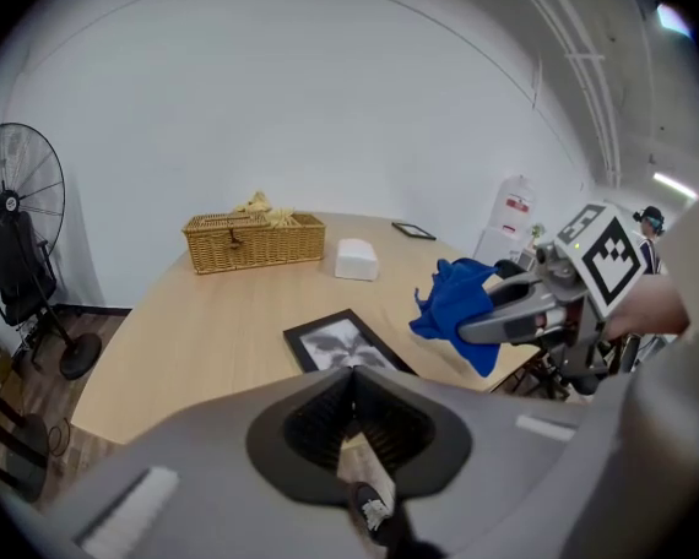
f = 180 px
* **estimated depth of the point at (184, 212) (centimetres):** 77.6
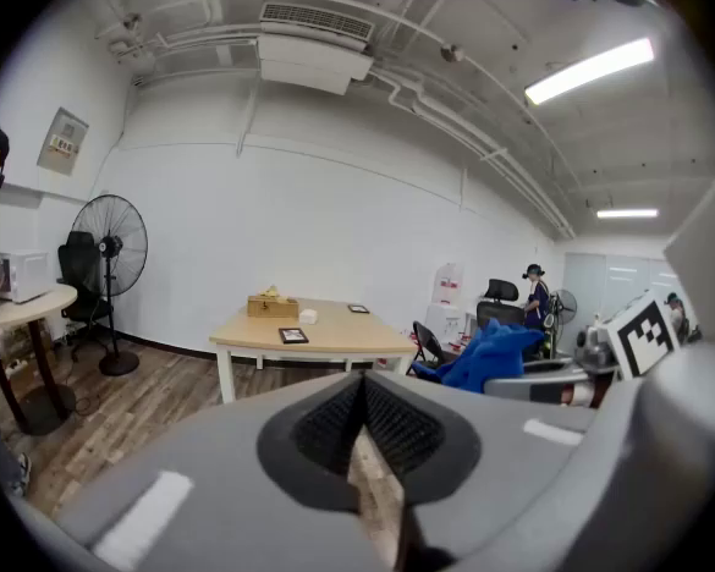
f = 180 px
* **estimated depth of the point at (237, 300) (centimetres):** 156.6
